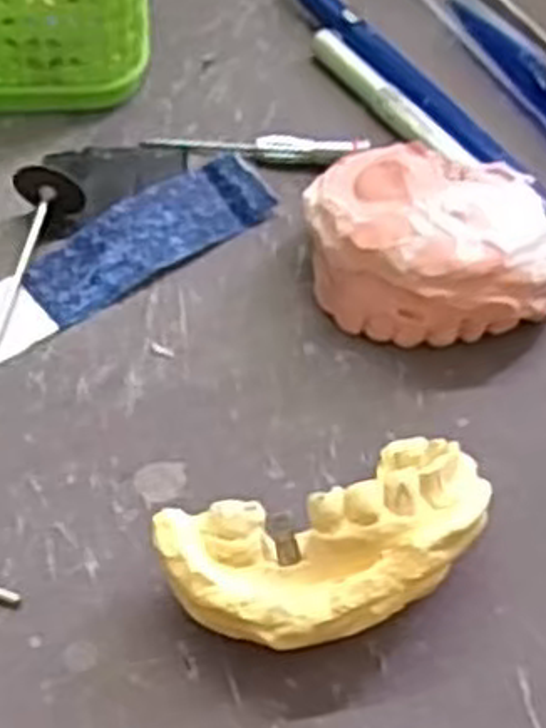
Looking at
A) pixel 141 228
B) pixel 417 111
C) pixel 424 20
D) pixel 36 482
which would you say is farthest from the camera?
pixel 424 20

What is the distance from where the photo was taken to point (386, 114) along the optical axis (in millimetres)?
320

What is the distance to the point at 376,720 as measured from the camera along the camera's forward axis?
0.218 m

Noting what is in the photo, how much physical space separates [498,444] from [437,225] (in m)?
0.051

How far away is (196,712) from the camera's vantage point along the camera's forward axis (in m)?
0.216

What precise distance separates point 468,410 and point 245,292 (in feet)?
0.202

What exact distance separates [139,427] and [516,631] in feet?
0.306

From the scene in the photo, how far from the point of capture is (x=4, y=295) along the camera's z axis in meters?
0.274

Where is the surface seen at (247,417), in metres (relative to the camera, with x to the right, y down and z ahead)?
(-0.006, 0.012, 0.261)

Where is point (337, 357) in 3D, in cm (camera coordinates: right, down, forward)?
(1.5, -0.1, 27.3)

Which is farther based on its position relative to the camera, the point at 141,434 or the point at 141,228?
the point at 141,228

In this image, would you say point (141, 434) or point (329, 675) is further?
point (141, 434)

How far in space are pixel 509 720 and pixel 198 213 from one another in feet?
0.477

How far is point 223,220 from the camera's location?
29.4 centimetres

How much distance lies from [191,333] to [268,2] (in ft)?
0.418

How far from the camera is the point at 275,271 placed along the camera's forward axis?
288mm

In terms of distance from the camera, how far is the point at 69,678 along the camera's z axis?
218 millimetres

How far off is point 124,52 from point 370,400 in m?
0.116

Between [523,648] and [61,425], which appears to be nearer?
[523,648]

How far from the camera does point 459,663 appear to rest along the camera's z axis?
22.7 cm

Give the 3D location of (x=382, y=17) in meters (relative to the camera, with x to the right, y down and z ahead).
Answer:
(0.032, -0.102, 0.355)

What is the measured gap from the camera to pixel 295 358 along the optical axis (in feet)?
0.892

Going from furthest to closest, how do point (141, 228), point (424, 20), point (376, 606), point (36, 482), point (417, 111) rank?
1. point (424, 20)
2. point (417, 111)
3. point (141, 228)
4. point (36, 482)
5. point (376, 606)
